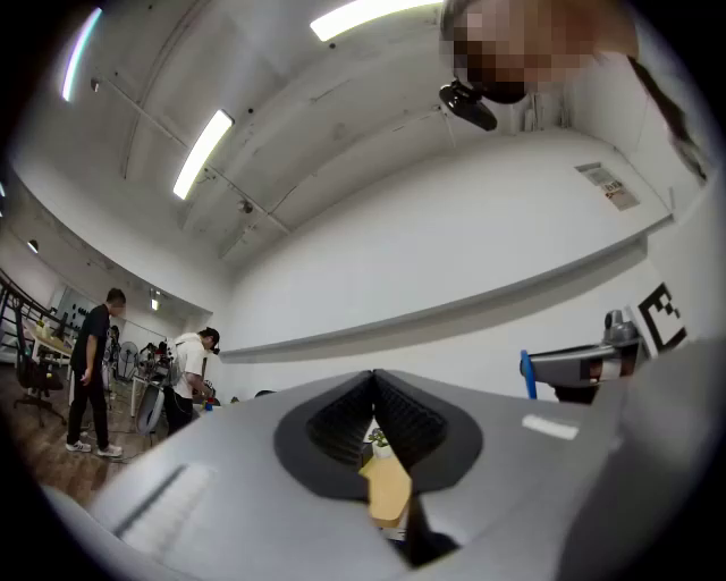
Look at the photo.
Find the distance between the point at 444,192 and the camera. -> The depth is 46 in.
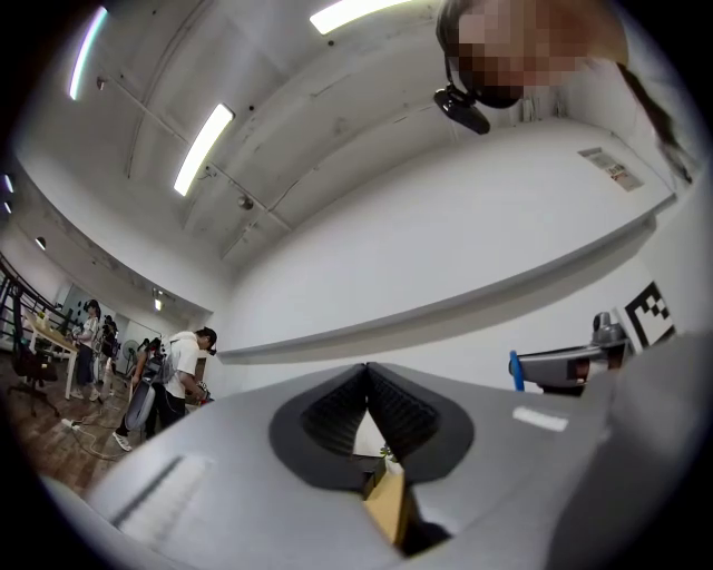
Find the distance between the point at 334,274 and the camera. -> The depth is 48 in.
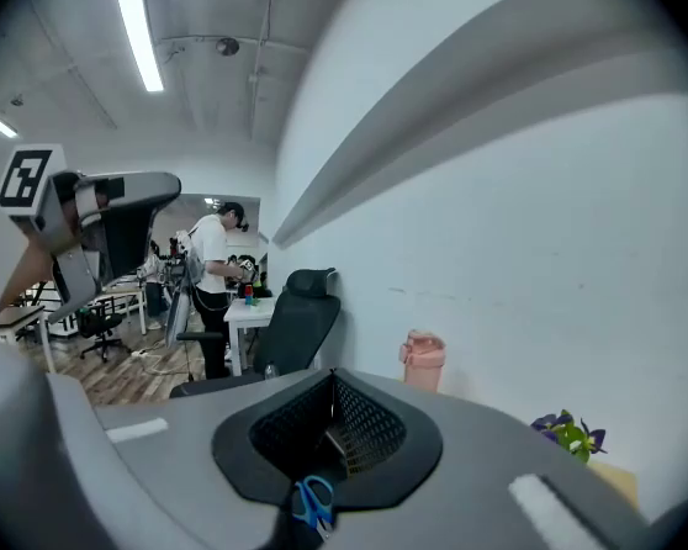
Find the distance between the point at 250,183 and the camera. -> The depth is 94 in.
